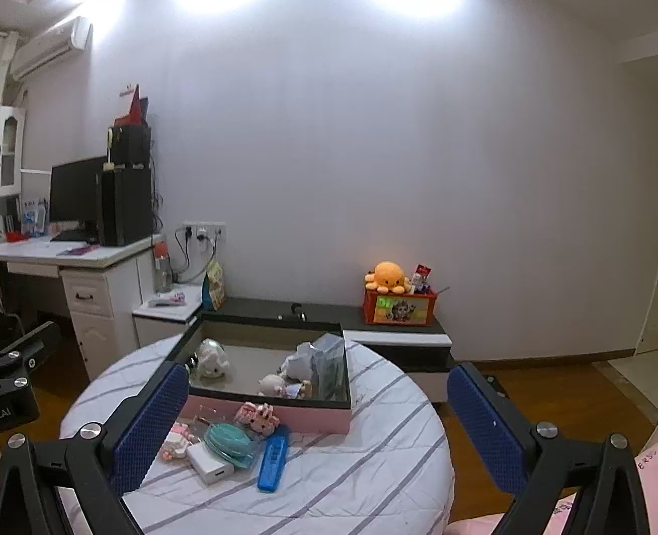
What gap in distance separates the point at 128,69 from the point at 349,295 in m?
1.849

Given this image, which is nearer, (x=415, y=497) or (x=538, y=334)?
(x=415, y=497)

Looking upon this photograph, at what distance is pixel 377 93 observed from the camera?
1.326 metres

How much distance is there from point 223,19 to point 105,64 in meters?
0.815

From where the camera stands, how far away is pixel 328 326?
0.581 meters

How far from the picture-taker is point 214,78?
129.4 centimetres

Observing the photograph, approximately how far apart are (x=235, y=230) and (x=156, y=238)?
432 mm

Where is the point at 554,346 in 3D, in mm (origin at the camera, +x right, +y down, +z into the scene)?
(1572, 527, 1684)

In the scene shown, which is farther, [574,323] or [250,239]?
[574,323]

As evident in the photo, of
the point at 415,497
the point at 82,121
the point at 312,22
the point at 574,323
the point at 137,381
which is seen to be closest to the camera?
the point at 415,497

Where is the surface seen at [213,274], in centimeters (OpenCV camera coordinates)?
(-54.9, 3.1, 140.5)

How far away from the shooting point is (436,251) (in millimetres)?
1532

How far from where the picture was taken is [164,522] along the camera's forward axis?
0.198 metres

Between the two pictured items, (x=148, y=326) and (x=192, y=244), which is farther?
(x=192, y=244)

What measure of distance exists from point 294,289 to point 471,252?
0.953 m

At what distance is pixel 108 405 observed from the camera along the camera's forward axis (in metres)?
0.341

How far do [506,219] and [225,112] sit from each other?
155.8 centimetres

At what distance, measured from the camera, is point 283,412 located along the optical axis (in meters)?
0.360

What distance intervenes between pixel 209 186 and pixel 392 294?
3.385ft

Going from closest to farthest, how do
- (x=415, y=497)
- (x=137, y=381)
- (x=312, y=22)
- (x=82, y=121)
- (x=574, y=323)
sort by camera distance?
(x=415, y=497) < (x=137, y=381) < (x=312, y=22) < (x=82, y=121) < (x=574, y=323)

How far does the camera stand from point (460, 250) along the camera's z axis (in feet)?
5.018

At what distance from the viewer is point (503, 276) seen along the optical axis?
156.3 centimetres

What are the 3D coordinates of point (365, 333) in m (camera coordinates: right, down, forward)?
(0.158, 0.284, 1.308)
